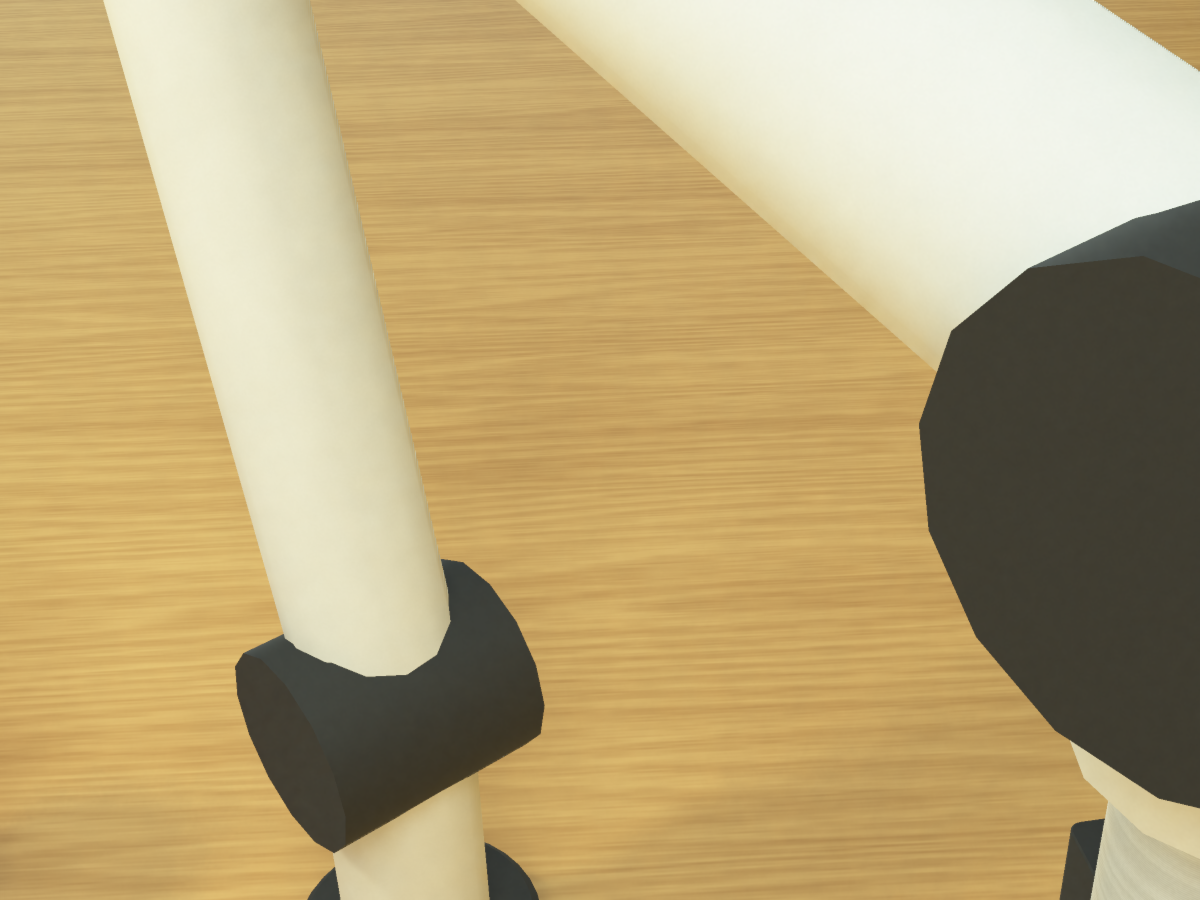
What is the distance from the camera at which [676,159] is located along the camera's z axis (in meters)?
1.594

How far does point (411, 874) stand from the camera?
2.232ft

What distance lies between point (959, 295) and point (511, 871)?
572 mm

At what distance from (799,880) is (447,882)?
0.693ft

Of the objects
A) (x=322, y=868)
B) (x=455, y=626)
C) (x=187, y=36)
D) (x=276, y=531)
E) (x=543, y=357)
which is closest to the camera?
(x=187, y=36)

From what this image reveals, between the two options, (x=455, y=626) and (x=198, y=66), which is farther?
(x=455, y=626)

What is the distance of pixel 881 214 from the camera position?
273mm

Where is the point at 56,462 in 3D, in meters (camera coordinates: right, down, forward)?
(-0.405, 0.009, 1.150)

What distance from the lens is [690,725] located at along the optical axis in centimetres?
90.7

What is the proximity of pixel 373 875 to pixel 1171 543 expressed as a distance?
520 mm

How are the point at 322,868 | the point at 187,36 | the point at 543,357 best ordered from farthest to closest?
the point at 543,357, the point at 322,868, the point at 187,36

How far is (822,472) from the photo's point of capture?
3.673 feet

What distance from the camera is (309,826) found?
65.9cm

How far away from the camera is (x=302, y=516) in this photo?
23.48 inches

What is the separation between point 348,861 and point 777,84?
0.495 metres

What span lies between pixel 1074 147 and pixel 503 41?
67.96 inches

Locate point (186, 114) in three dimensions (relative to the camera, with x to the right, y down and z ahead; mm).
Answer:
(-144, -117, 536)

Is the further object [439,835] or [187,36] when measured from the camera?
[439,835]

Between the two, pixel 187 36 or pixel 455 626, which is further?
pixel 455 626

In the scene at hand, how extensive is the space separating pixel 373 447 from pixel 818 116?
1.138ft

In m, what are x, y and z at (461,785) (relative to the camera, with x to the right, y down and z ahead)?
(-0.060, 0.146, 0.673)

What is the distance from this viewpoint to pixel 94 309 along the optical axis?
1.349 meters

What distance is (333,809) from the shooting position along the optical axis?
0.623 m
